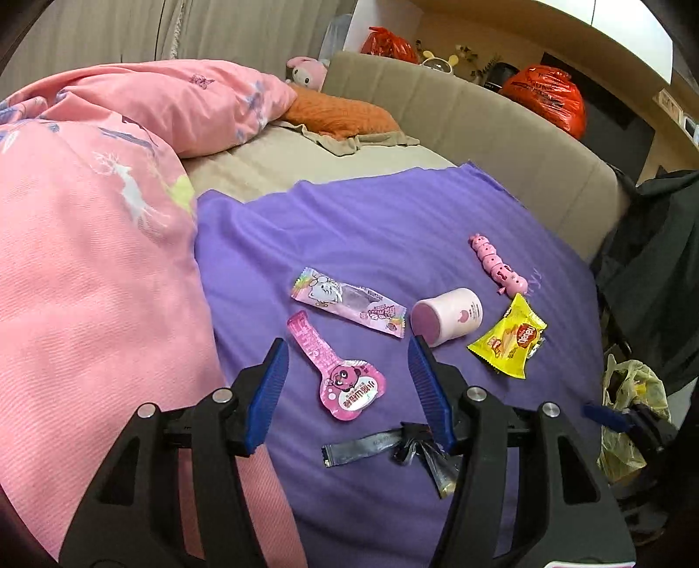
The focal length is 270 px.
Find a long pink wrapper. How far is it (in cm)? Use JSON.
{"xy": [345, 302], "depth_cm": 25.1}
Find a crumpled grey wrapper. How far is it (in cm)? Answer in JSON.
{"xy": [393, 446], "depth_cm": 16.8}
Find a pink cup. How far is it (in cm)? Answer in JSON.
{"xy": [446, 317], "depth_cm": 24.6}
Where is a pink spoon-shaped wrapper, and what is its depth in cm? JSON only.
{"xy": [341, 376], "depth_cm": 19.8}
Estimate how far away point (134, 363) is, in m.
0.075
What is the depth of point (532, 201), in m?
0.725
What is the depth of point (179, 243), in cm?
19.9
